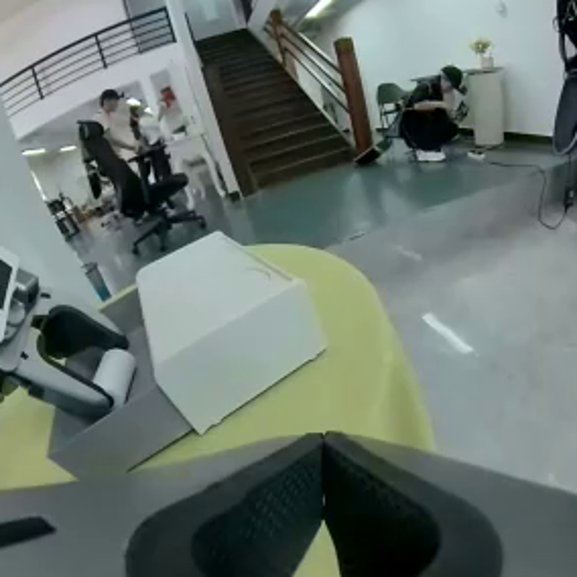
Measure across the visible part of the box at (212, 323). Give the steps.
Physical size ≈ 13.1 cm
Endpoints: (152, 364), (285, 274)
Size in the image = √((285 - 152)² + (364 - 274)²) = 161 px
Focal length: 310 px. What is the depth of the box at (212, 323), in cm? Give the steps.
Depth = focal length · physical size / size in the image = 310 · 13.1 / 161 = 25.2 cm
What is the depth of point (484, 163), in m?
2.222
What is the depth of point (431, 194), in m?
1.871
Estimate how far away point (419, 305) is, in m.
1.442
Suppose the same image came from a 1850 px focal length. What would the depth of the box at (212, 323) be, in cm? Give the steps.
Depth = focal length · physical size / size in the image = 1850 · 13.1 / 161 = 150.5 cm
